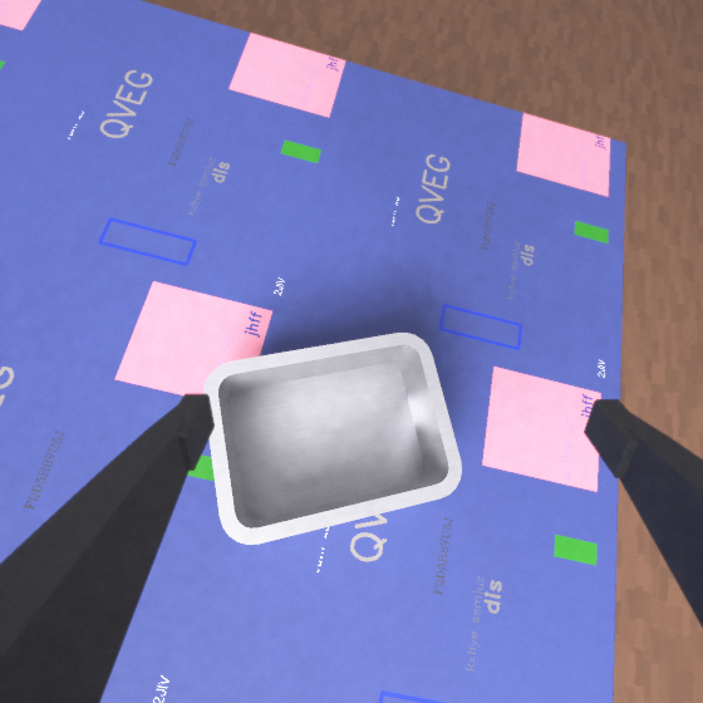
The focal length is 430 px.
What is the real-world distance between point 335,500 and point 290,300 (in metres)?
0.122

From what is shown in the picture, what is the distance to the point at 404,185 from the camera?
30.7cm

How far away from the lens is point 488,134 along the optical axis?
1.082 feet

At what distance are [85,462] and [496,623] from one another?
23.8cm

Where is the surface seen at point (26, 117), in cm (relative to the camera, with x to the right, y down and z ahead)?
(-21.2, -15.3, 28.1)

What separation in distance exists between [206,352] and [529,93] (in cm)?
129.5

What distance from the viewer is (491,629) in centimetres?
23.4

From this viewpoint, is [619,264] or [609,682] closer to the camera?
[609,682]

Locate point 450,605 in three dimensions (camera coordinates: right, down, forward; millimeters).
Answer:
(54, 138, 235)

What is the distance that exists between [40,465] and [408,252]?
0.811 feet

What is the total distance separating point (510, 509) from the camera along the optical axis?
0.253 meters

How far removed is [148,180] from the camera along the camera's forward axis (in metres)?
0.281

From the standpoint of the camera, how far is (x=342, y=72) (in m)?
0.327

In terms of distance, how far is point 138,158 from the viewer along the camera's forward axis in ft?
0.932

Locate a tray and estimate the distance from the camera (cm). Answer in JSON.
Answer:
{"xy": [328, 436], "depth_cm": 24.8}

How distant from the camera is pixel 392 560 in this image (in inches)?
9.33

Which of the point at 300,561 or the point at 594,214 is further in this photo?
the point at 594,214

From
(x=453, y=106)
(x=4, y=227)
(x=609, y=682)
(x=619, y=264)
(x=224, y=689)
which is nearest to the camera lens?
(x=224, y=689)
